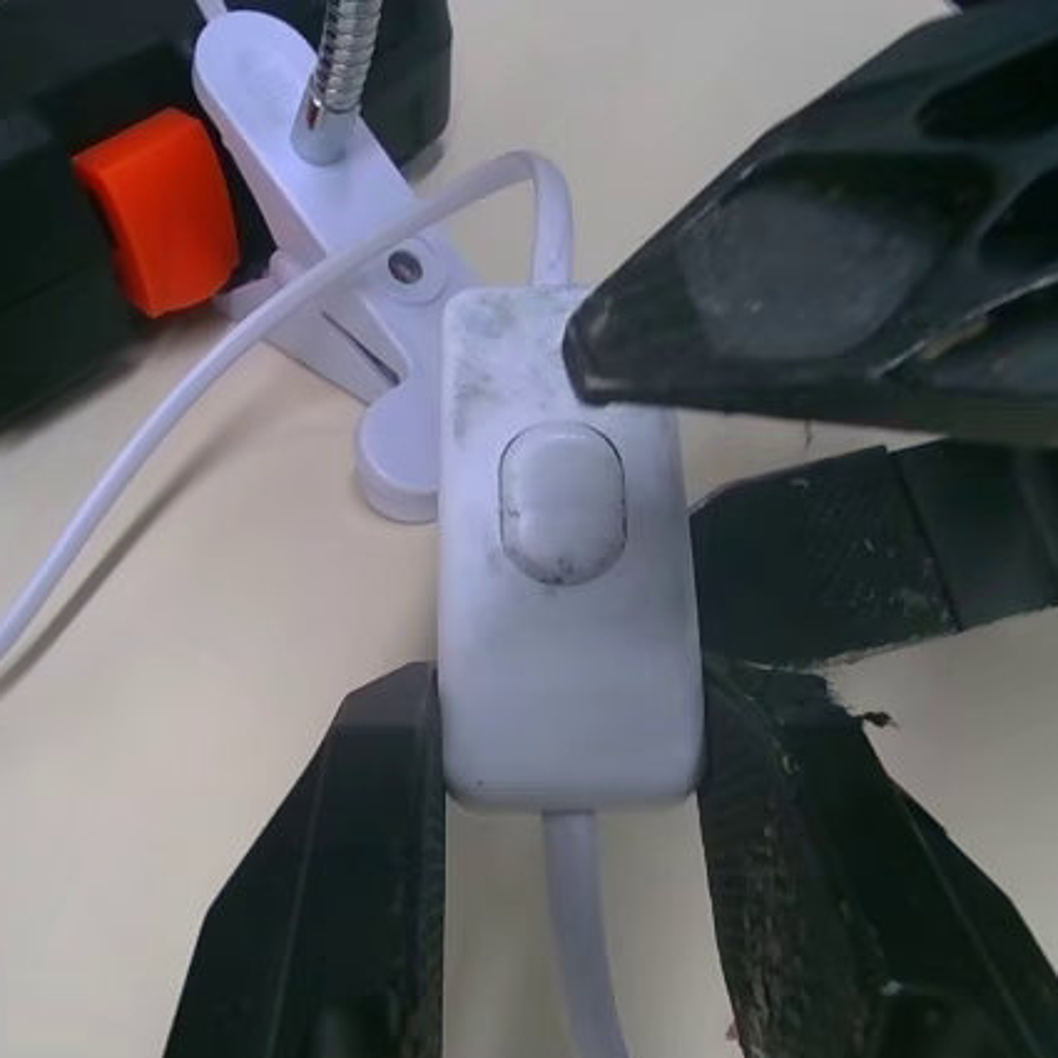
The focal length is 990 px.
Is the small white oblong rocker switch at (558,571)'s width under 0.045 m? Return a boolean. true
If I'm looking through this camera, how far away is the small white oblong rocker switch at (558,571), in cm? 8.7 cm
